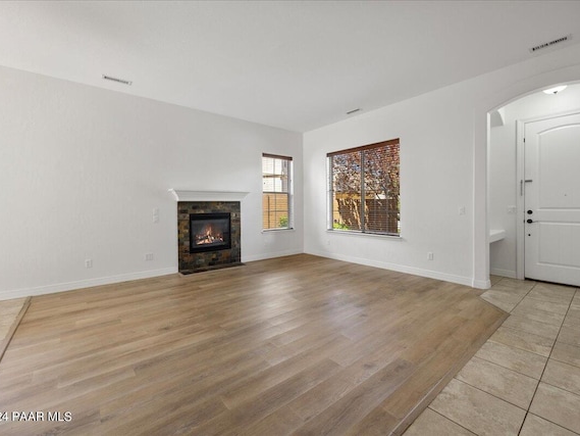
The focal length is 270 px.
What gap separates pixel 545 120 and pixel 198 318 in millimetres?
5676

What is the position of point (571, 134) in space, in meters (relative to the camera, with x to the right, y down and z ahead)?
(4.09, -1.21, 3.83)

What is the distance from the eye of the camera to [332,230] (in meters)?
6.20

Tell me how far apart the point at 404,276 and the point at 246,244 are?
3230mm

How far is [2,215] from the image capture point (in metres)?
3.65

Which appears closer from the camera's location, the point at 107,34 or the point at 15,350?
the point at 15,350

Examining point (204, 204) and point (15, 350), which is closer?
point (15, 350)

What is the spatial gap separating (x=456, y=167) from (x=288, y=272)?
3240 millimetres

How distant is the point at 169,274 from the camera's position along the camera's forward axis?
16.2 ft

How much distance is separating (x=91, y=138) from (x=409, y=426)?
5173 mm

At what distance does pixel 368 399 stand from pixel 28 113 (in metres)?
5.25

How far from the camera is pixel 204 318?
3.00 meters

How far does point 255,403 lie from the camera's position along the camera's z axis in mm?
1676

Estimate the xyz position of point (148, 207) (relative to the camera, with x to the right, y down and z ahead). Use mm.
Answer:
(-2441, -175, 4745)

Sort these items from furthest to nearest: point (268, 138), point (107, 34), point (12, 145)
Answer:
1. point (268, 138)
2. point (12, 145)
3. point (107, 34)

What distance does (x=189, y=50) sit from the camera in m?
3.21

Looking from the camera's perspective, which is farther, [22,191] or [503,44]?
[22,191]

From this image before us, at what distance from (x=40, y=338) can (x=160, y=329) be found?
1063mm

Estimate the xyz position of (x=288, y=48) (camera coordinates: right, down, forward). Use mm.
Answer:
(-7, -1966, 3148)

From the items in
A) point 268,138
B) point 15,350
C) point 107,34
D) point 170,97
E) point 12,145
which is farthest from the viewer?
point 268,138

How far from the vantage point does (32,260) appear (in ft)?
12.6

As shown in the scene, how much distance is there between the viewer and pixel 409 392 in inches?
69.0

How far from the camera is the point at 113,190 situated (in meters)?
4.42
